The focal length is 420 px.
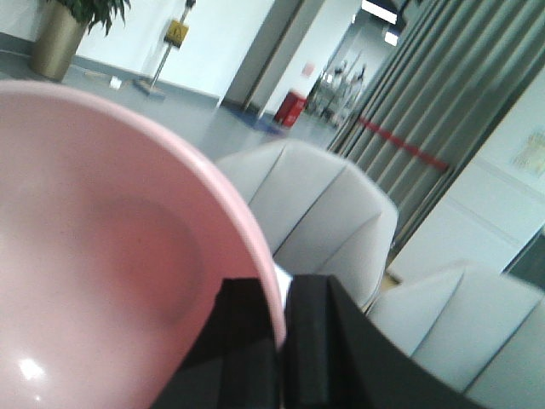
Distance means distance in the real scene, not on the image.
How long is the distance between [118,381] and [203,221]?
0.223ft

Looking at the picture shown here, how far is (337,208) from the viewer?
1009 mm

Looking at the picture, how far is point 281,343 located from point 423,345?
0.91m

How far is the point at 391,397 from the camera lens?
0.211 feet

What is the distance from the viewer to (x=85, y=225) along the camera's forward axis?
0.519ft

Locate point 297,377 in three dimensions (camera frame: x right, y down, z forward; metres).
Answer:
(0.005, 0.034, 0.078)

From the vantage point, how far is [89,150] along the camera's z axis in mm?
133

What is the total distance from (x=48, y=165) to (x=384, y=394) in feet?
0.41

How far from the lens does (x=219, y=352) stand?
7.9 centimetres

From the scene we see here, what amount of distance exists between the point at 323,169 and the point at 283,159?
101 mm

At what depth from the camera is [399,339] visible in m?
0.87

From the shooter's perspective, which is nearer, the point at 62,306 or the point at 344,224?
the point at 62,306

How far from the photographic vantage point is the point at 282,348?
0.09 m

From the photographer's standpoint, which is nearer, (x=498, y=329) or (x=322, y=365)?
(x=322, y=365)

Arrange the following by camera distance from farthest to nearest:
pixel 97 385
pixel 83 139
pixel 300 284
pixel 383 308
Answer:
pixel 383 308, pixel 97 385, pixel 83 139, pixel 300 284

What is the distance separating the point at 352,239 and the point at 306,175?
0.665ft

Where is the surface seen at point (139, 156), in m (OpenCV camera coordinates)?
(-0.039, -0.012, 0.127)

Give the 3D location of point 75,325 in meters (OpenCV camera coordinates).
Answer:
(-0.073, 0.049, 0.160)

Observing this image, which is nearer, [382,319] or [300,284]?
[300,284]

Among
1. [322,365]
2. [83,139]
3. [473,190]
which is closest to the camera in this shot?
[322,365]

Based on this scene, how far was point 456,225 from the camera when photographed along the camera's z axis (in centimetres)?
289.9

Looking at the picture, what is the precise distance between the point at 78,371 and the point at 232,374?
105 millimetres

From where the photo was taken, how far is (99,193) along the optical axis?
14.8cm
